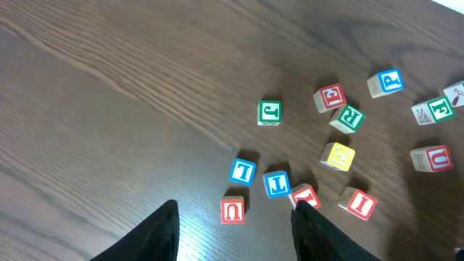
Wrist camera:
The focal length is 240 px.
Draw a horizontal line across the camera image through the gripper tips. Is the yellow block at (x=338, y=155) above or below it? Above
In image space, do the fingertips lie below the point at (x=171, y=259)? No
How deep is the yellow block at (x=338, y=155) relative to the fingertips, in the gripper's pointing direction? 7.7 in
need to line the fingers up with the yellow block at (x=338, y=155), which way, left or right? Right
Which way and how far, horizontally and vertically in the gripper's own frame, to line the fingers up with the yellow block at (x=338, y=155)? 5.5 in right / 3.7 in down
